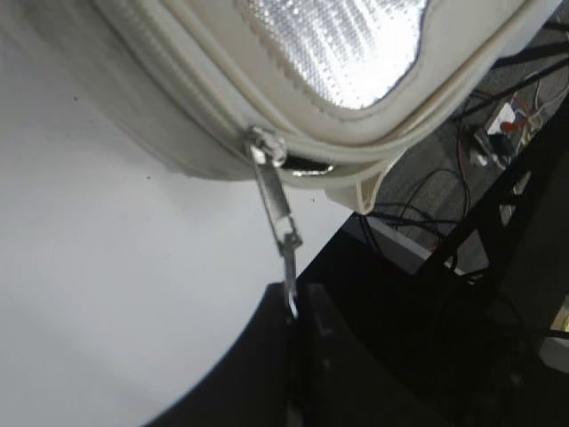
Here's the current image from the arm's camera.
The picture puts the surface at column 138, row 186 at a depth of 24.0 cm.
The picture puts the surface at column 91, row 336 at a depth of 23.8 cm.
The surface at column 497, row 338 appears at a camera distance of 40.7 cm.
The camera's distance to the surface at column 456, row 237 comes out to 56.8 cm.
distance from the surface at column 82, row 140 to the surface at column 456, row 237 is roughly 48.0 cm
